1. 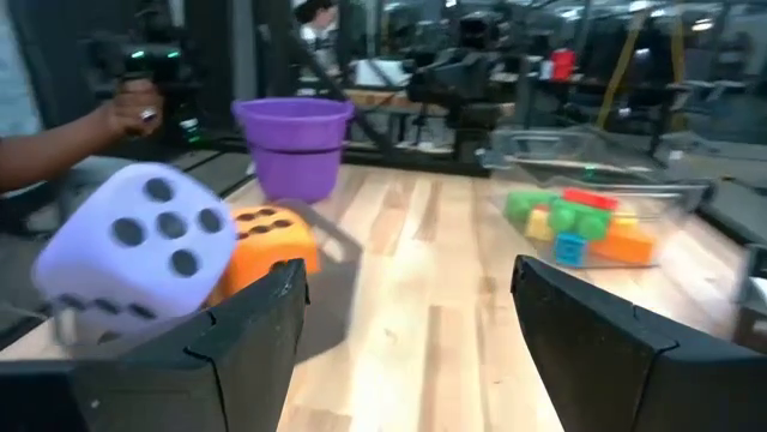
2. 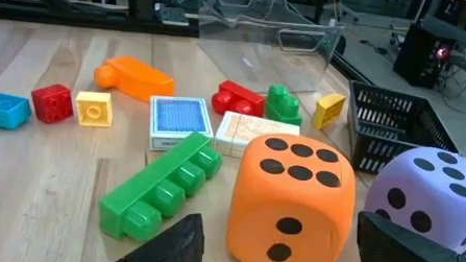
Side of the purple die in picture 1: left.
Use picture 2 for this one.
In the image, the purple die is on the right.
